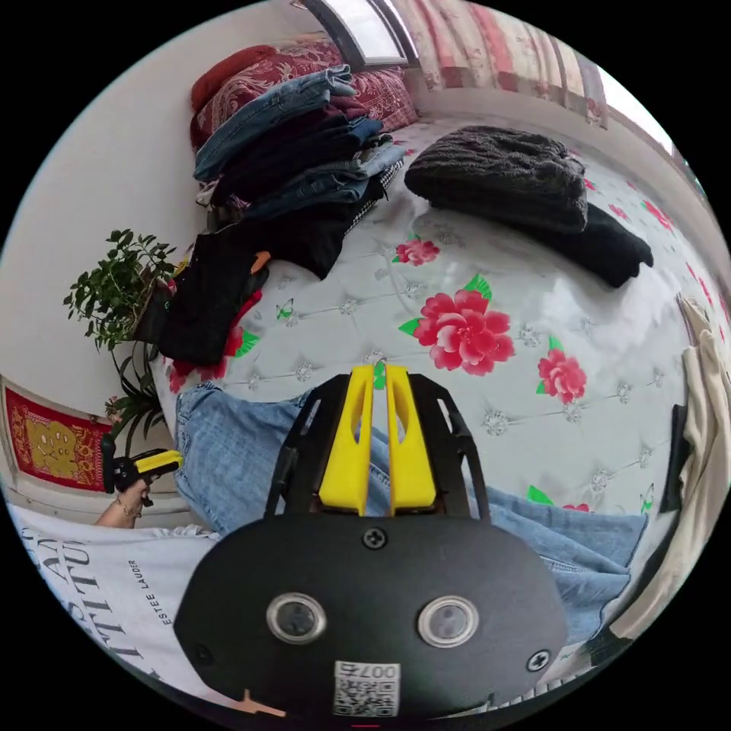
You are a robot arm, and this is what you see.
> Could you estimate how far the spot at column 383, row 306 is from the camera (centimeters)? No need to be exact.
33 centimeters
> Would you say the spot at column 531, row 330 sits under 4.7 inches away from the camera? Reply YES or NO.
NO
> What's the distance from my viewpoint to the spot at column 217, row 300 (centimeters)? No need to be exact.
37 centimeters
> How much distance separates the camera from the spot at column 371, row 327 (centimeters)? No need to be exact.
32 centimeters
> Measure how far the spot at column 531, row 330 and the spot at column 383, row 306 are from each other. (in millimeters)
226 millimeters
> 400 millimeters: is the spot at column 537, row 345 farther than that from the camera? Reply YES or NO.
NO
